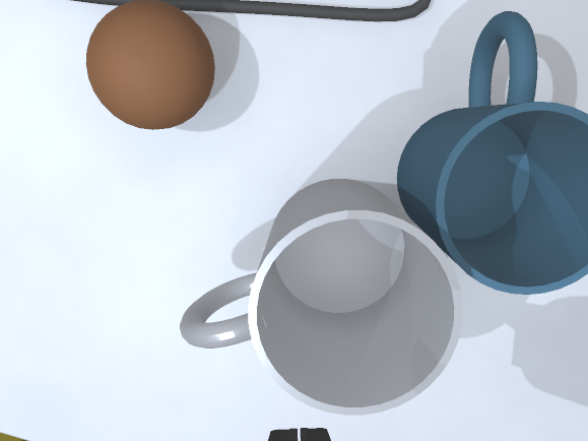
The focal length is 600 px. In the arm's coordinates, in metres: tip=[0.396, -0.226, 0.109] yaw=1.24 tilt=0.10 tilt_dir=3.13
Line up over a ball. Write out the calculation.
Ball: pixel (150, 64)
Going straight down, the gripper lands at: (303, 273)
Error right in the image ≈ -0.059 m
Error up in the image ≈ 0.104 m
Image right, in the arm's axes = (cos(yaw), sin(yaw)) = (cos(1.24), sin(1.24)) = (0.325, 0.946)
Image up, in the arm's axes = (-sin(yaw), cos(yaw)) = (-0.946, 0.325)
Move = error right * image right + error up * image up = -0.059 * (0.325, 0.946) + 0.104 * (-0.946, 0.325) = (-0.118, -0.022) m
Goal = tip + move = (0.396, -0.226) + (-0.118, -0.022) = (0.278, -0.248) m
Length of the move = sqrt((-0.118)^2 + (-0.022)^2) = 0.120 m
Already lined up (within 0.02 m)? 0.120 >= 0.02, so no
